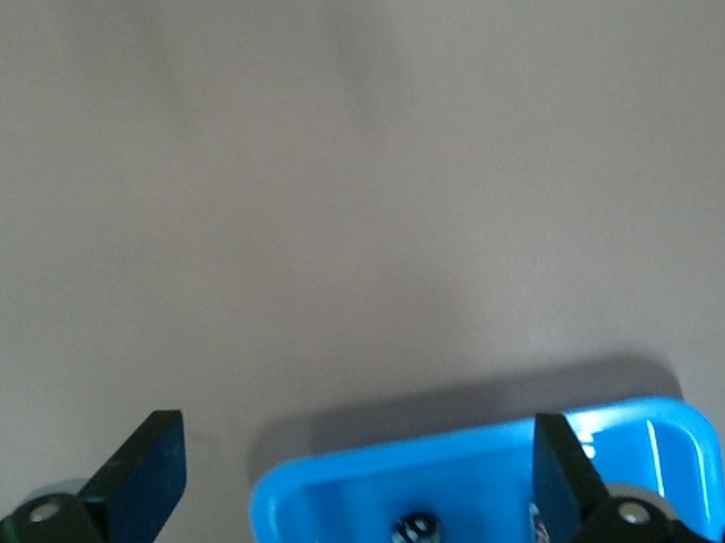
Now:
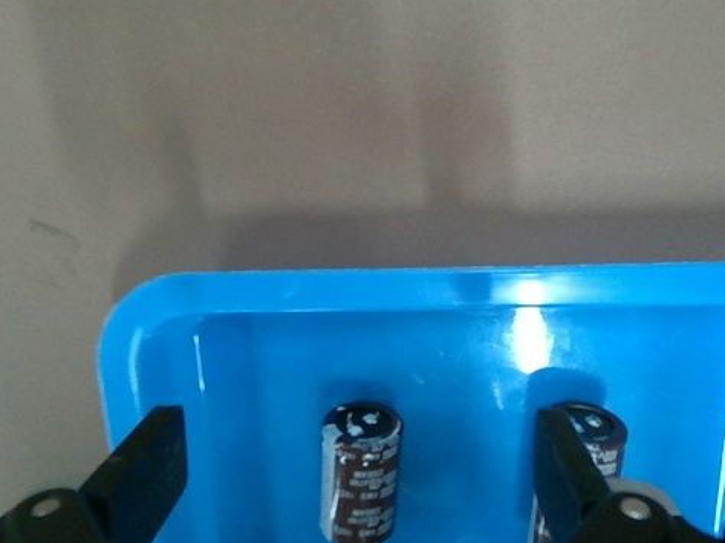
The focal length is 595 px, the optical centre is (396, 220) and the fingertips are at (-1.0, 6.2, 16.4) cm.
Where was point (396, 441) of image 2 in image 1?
[438, 539]
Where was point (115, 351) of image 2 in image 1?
[260, 514]
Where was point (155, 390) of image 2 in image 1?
[288, 535]
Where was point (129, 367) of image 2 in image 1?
[271, 523]
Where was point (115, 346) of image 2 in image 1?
[260, 511]
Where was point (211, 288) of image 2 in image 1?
[314, 470]
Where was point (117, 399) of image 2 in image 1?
out of view
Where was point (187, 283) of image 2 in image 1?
[299, 470]
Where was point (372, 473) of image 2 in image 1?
out of view
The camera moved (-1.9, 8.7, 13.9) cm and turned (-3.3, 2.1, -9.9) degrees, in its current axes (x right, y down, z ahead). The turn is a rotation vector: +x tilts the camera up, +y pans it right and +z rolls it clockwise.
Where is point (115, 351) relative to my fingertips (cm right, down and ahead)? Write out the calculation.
In image 1: (260, 514)
Lens distortion: small
Corrected for the turn = (260, 514) rotated by (3.3, -2.1, 9.9) degrees = (196, 447)
Shift in y = 447 - 351 = 96 px
Pixels from centre = 447 - 220 = 227 px
Depth = (focal length * move down - pixels from centre * move ahead) / shift = (595 * 8.7 - 227 * 13.9) / 96 = (5176.5 - 3155.3) / 96 = 2021.2 / 96 = 21.1 cm
Right of the camera = (x - centre x) * depth / focal length = (115 - 396) * 21.1 / 595 = -10.0 cm
Down from the camera = (y - centre y) * depth / focal length = (351 - 220) * 21.1 / 595 = 4.6 cm
From the fingertips = (right, down, depth) - fingertips = (-10.0, 4.6, 21.1) - (-1.0, 6.2, 16.4) = (-9.0, -1.6, 4.7) cm
Between the fingers? no
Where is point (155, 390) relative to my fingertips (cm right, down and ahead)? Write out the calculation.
In image 1: (288, 535)
Lens distortion: small
Corrected for the turn = (288, 535) rotated by (3.3, -2.1, 9.9) degrees = (220, 471)
Shift in y = 471 - 390 = 81 px
Pixels from centre = 471 - 220 = 251 px
Depth = (focal length * move down - pixels from centre * move ahead) / shift = (595 * 8.7 - 251 * 13.9) / 81 = (5176.5 - 3488.9) / 81 = 1687.6 / 81 = 20.8 cm
Right of the camera = (x - centre x) * depth / focal length = (155 - 396) * 20.8 / 595 = -8.4 cm
Down from the camera = (y - centre y) * depth / focal length = (390 - 220) * 20.8 / 595 = 5.9 cm
From the fingertips = (right, down, depth) - fingertips = (-8.4, 5.9, 20.8) - (-1.0, 6.2, 16.4) = (-7.4, -0.3, 4.4) cm
Between the fingers? no
